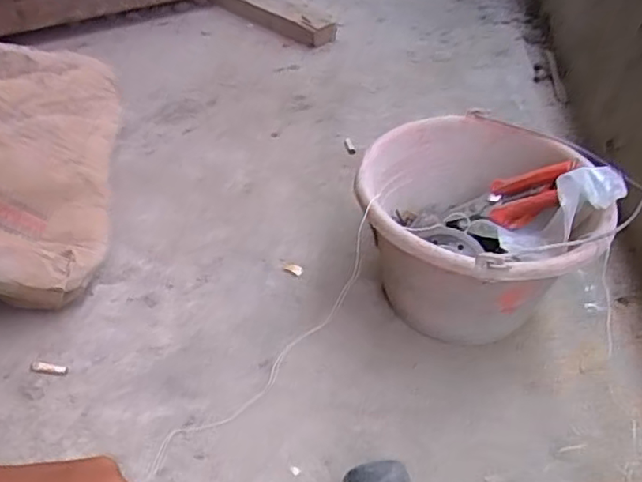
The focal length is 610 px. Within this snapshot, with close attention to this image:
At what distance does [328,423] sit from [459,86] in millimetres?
753

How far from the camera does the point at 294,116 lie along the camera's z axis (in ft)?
3.335

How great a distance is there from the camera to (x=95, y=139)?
74.7 centimetres

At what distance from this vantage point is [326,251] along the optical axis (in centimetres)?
74.7

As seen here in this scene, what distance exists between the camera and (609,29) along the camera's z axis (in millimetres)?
1058

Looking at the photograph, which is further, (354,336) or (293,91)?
(293,91)

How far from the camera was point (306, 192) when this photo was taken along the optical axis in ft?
2.807

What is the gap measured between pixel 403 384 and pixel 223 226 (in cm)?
31.3

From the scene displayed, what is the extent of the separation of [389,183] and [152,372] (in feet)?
1.088

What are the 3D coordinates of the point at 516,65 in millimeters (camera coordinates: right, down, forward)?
(379, -341, 1206)

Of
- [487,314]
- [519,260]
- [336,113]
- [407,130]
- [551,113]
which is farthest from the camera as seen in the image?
[551,113]

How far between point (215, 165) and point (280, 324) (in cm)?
31.0

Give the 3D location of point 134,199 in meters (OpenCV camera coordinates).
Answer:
(-0.254, -0.057, 0.818)

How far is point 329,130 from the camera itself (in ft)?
3.136

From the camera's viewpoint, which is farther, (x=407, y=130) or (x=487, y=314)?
(x=407, y=130)

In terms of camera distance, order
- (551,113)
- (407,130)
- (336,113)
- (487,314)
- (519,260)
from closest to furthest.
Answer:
(519,260) → (487,314) → (407,130) → (336,113) → (551,113)

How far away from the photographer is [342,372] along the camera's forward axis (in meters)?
0.623

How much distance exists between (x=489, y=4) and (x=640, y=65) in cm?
64.9

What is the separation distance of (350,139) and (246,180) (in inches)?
7.15

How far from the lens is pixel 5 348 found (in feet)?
2.015

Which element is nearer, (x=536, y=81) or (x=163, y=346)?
(x=163, y=346)

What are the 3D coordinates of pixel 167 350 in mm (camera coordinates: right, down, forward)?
(-161, 114, 629)

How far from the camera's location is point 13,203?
2.138 feet
